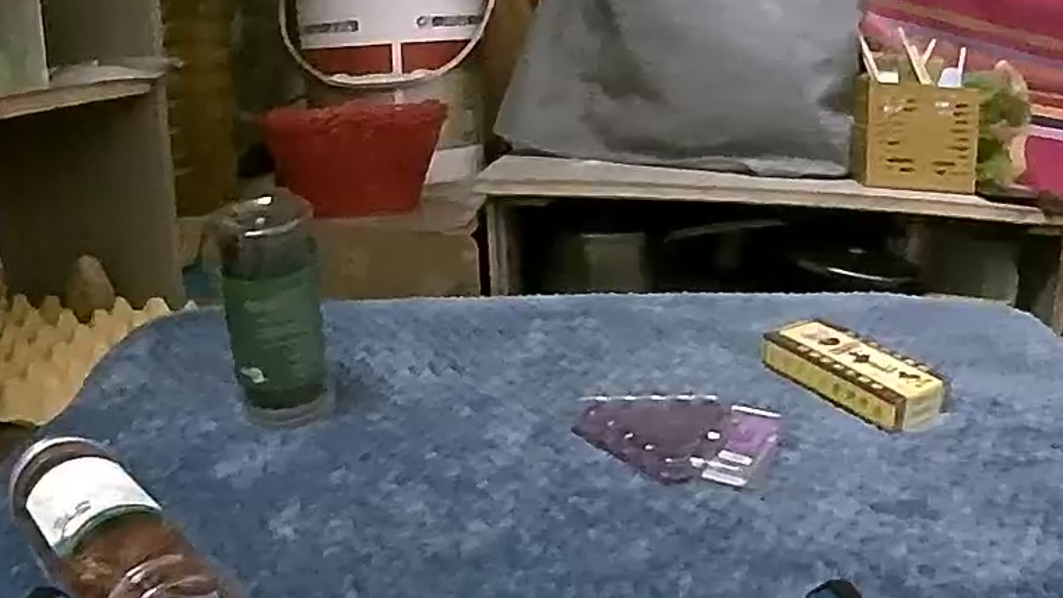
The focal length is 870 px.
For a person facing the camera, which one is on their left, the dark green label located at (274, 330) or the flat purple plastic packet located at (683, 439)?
The flat purple plastic packet.
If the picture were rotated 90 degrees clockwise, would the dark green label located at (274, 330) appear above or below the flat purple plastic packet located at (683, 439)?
Above.
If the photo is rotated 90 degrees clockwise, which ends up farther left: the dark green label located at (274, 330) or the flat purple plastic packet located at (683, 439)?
The flat purple plastic packet.
